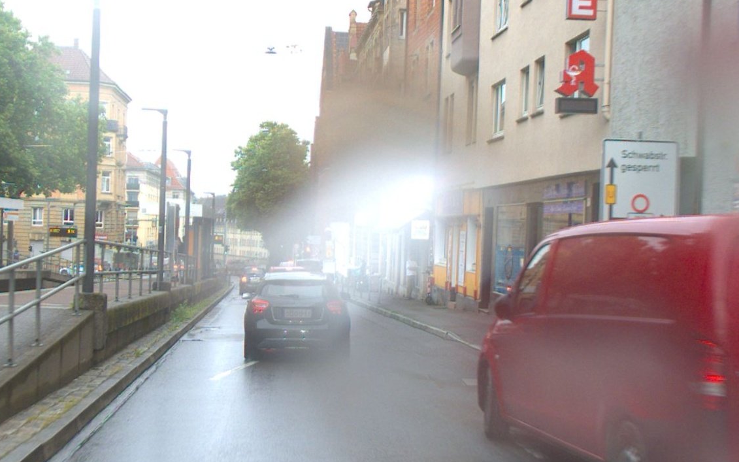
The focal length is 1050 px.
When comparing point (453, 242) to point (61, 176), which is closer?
point (453, 242)

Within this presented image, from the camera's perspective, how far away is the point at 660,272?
6.31 metres

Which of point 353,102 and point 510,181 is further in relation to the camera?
point 353,102

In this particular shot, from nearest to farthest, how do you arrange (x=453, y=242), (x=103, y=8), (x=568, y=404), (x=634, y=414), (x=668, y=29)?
(x=634, y=414) < (x=568, y=404) < (x=103, y=8) < (x=668, y=29) < (x=453, y=242)

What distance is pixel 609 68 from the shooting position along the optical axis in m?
20.2

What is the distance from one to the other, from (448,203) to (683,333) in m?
31.0

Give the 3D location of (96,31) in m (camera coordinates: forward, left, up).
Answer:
(13.83, 3.62, 2.53)

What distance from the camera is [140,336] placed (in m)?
18.6

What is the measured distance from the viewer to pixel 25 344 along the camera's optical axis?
10.6 meters

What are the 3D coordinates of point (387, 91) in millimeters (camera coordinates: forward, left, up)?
(52232, -850, 6512)

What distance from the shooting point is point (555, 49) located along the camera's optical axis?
24003 mm

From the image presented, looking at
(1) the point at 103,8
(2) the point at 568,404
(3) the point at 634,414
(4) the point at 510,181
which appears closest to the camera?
(3) the point at 634,414

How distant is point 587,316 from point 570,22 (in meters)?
16.7

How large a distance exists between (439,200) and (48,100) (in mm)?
35365

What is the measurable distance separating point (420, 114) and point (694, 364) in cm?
4041

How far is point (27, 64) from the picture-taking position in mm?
63417

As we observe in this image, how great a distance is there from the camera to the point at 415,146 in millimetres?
47824

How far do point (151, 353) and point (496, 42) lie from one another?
1694 centimetres

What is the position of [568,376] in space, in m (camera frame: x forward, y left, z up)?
(7.66, -1.42, -0.99)

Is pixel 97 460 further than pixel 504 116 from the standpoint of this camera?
No

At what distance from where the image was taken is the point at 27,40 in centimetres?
7050

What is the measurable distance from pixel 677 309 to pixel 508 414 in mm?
3698

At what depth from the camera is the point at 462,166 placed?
36027 millimetres
